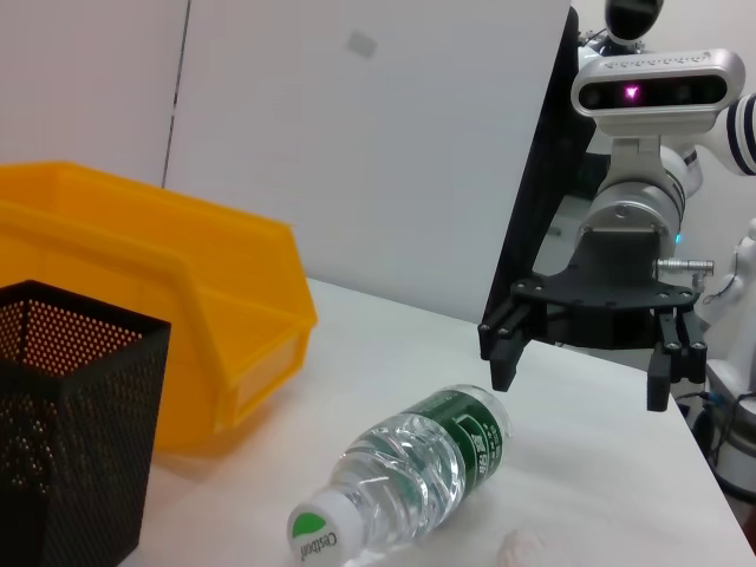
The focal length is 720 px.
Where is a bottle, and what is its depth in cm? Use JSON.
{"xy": [414, 474], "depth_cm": 35.5}
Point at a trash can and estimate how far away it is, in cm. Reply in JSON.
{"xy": [100, 431], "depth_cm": 27.1}
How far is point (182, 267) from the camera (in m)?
0.36
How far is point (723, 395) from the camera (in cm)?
232.0
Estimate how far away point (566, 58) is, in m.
1.45
